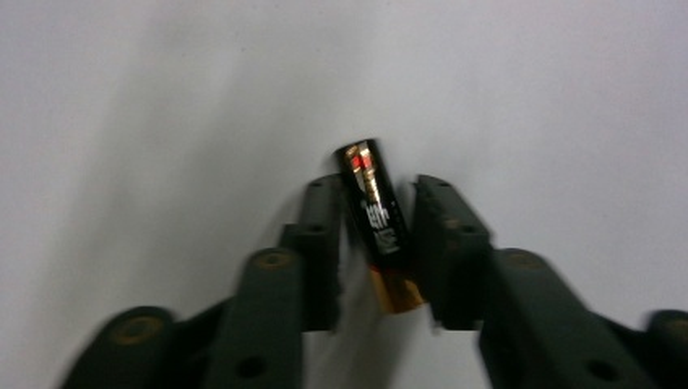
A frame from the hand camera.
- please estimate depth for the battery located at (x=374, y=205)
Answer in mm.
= 92
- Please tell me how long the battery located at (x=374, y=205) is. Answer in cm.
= 4.7
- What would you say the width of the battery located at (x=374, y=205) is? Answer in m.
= 0.012
